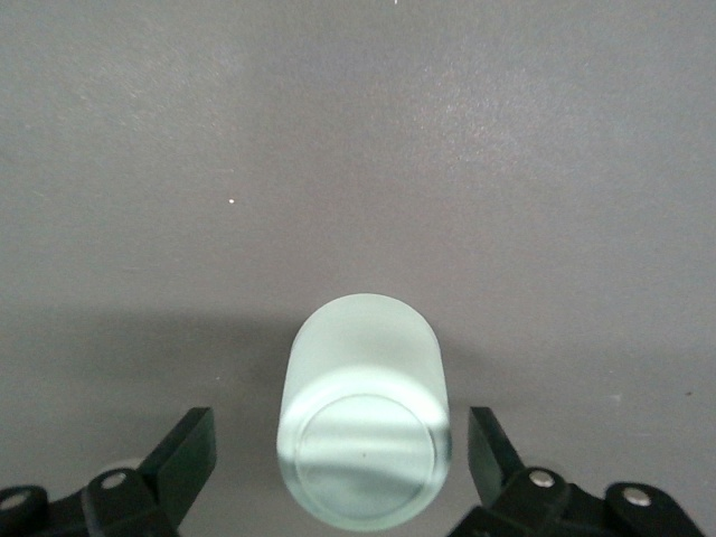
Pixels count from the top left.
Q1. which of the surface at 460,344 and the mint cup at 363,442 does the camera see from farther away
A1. the surface at 460,344

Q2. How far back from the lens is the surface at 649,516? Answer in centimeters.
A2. 8.9 centimeters

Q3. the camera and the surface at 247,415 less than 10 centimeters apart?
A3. no

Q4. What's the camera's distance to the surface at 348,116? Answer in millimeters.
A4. 204 millimeters

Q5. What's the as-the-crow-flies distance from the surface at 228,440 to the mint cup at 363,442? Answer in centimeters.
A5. 12.1 centimeters

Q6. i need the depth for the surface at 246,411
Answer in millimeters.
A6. 217 millimeters

